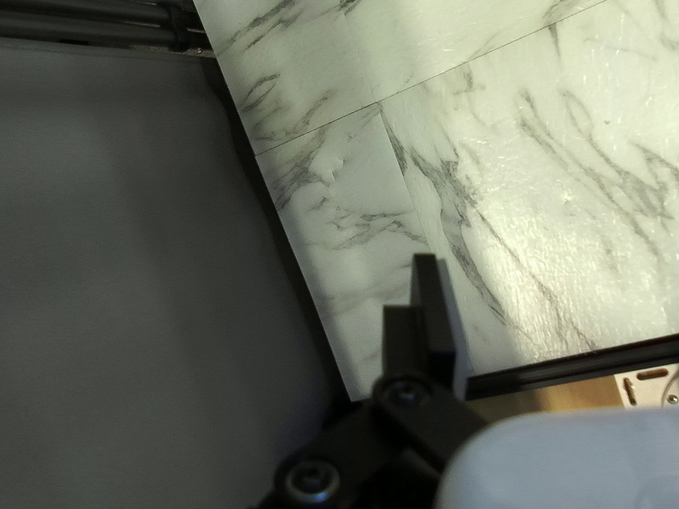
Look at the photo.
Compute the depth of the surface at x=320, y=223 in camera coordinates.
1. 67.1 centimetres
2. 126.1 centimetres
1. 67.1 centimetres
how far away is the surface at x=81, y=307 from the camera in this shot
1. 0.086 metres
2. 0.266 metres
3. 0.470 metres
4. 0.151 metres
3. 0.470 metres
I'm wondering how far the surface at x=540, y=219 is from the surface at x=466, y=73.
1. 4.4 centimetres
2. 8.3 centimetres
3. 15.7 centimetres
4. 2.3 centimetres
3. 15.7 centimetres
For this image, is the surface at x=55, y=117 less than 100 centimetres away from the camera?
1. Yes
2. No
1. Yes
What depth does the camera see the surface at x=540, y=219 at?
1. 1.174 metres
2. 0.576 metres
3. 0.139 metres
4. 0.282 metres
2. 0.576 metres
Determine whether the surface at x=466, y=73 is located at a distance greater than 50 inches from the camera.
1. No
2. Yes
1. No
